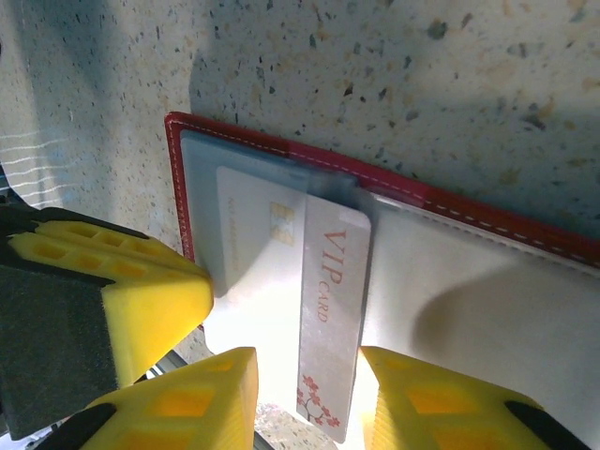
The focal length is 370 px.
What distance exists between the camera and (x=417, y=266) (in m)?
0.079

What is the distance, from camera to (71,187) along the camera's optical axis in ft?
0.917

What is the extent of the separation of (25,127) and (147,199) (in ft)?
0.728

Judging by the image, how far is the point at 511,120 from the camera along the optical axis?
65 millimetres

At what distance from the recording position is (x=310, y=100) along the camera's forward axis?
0.094 metres

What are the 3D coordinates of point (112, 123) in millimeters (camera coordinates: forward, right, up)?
(184, -95, 53)

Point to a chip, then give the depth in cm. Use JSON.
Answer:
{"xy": [281, 224], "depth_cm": 10.0}

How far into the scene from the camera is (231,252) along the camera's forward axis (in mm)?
123

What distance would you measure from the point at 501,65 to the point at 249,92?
0.069m

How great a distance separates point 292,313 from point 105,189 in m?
0.173

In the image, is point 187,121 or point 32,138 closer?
point 187,121

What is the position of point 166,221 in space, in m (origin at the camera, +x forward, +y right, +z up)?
(0.180, -0.066, 0.004)

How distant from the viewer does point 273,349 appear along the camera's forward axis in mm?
126

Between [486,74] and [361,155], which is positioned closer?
[486,74]

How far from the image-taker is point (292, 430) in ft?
0.539

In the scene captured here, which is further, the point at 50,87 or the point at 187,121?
the point at 50,87

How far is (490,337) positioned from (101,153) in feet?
0.706

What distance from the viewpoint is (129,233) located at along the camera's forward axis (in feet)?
0.479
